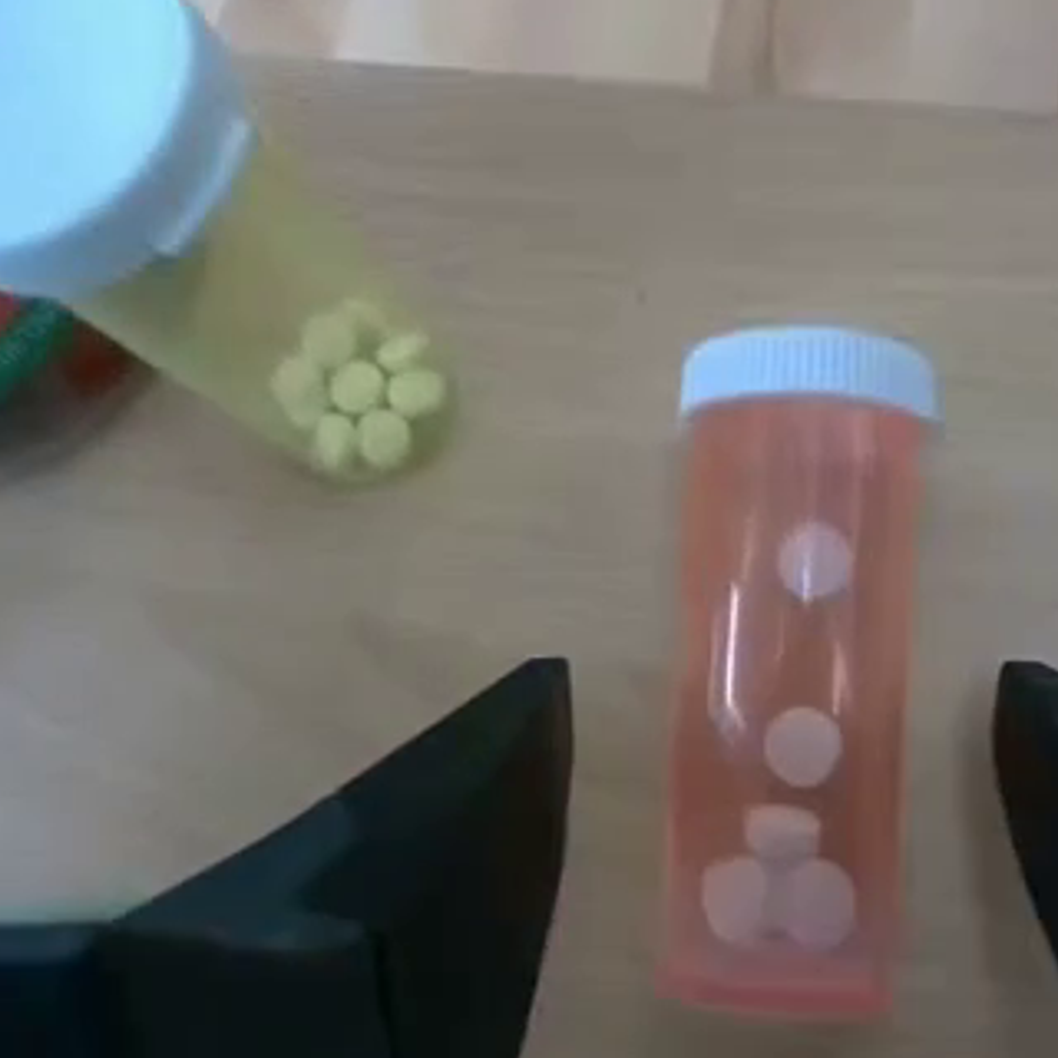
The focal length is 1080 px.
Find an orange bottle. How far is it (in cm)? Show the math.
Position in the image: (788, 900)
Edge pixels: (783, 1012), (811, 328)
Apparent size = √((811 - 783)² + (1012 - 328)²) = 685 px
Real size ≈ 6.6 cm
Distance = focal length × real size / apparent size = 1080 × 6.6 / 685 = 10.4 cm
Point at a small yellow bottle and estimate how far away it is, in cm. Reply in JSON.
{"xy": [67, 160], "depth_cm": 7.2}
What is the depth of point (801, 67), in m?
0.306
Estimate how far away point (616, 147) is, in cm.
13.7
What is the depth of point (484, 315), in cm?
13.3
